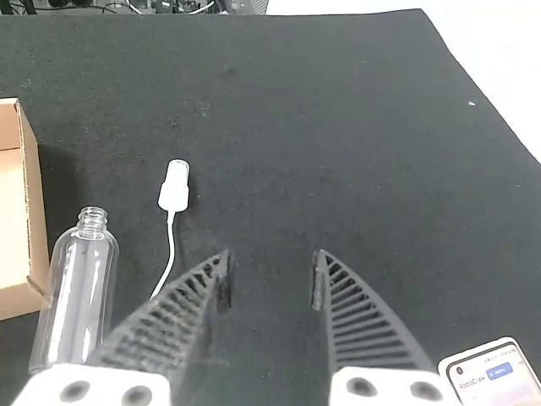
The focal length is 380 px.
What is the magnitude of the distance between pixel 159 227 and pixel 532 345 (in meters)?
0.30

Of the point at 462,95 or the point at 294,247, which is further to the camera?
the point at 462,95

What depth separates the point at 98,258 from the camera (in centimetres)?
25.3

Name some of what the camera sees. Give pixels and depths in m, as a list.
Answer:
- uncapped bottle [77, 288]: 0.241 m

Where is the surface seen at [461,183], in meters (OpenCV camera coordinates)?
(0.185, -0.016, 0.364)

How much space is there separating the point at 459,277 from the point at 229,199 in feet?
0.65

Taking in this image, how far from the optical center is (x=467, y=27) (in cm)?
49.4

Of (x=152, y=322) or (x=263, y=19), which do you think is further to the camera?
(x=263, y=19)

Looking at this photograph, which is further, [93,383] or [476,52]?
[476,52]

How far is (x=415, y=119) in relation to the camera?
0.40 meters

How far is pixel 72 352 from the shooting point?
0.22 meters

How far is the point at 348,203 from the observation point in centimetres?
33.5

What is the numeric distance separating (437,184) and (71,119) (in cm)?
33.9

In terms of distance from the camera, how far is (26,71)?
0.37m

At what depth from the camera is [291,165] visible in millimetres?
349

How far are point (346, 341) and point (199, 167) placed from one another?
26.4 cm

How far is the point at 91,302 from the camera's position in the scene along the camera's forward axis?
0.24 metres

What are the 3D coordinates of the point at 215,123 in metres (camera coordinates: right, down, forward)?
(-0.048, -0.072, 0.363)
